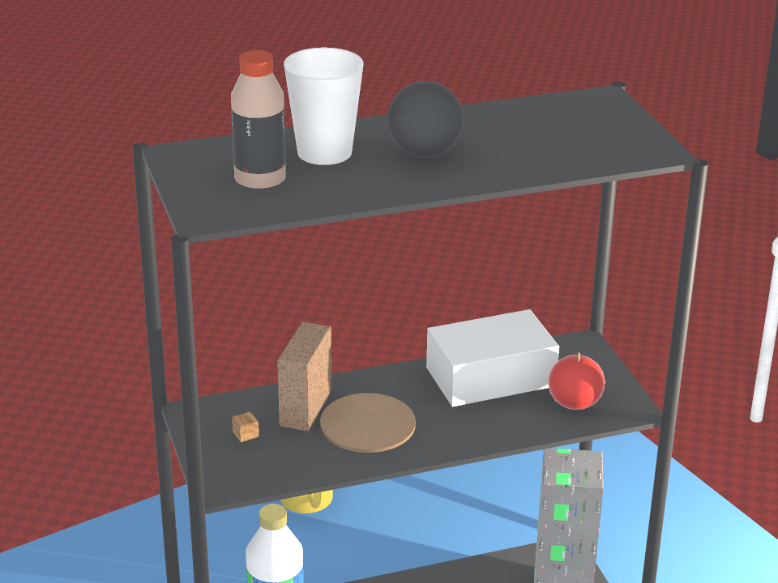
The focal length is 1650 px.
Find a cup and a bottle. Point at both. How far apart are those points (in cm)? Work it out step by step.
Cup: pixel (323, 102), depth ≈ 152.3 cm
Bottle: pixel (258, 123), depth ≈ 149.0 cm
Difference in the image plane ≈ 6.2 cm
Depth difference = 152.3 - 149.0 = 3.3 cm
Distance = √(difference in the image plane² + depth difference²) = √(6.2² + 3.3²) = 7.0 cm
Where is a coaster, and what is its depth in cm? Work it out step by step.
Location: (367, 423)
Edges: (320, 422), (415, 422)
Span in the image = 415 - 320 = 95 px
Physical span ≈ 9.9 cm
Depth = focal length · physical span / span in the image = 1650 · 9.9 / 95 = 171.9 cm
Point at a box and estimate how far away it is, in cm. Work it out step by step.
Location: (490, 357)
Edges: (427, 369), (558, 345)
Span in the image = √((558 - 427)² + (369 - 345)²) = 133 px
Physical span ≈ 14.6 cm
Depth = focal length · physical span / span in the image = 1650 · 14.6 / 133 = 181.1 cm
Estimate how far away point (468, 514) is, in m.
2.091
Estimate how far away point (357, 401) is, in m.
1.756
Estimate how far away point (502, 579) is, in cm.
197.8
